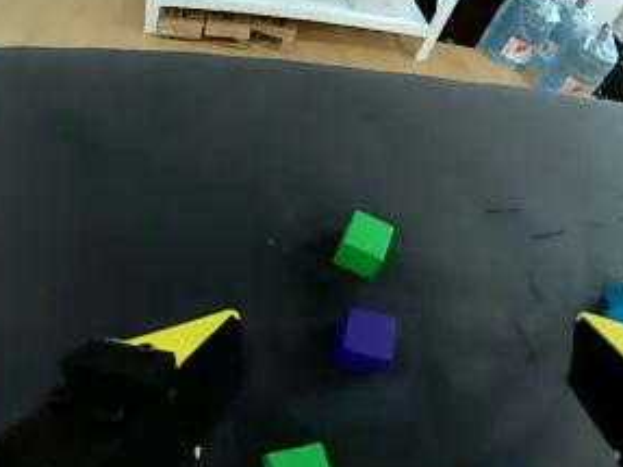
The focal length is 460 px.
Prompt: the depth at the green cube located at (x=363, y=244)?
A. 30.4 centimeters B. 18.7 centimeters C. 11.5 centimeters
Response: A

Prompt: Could you estimate how far the purple cube located at (x=367, y=339) is from the camera?
A. 87.7 centimeters B. 14.7 centimeters C. 48.4 centimeters D. 26.7 centimeters
Response: D

Prompt: Find the distance between the spot at pixel (x=244, y=455) and the camera.
A. 13.9 centimeters B. 24.1 centimeters C. 8.0 centimeters D. 41.8 centimeters
Response: B

